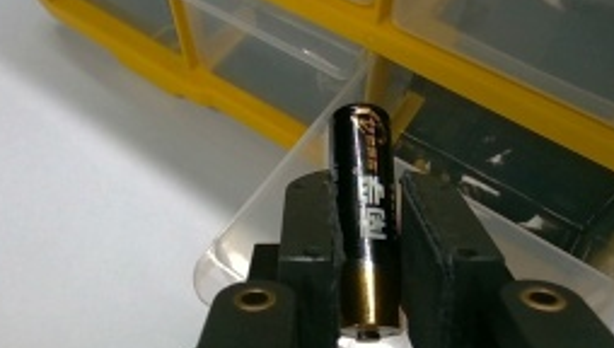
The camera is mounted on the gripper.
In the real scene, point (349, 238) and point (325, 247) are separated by three centimetres, point to point.
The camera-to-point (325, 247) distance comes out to eight centimetres.
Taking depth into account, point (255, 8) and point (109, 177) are fourteen centimetres apart.
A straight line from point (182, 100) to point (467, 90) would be twenty centimetres long.
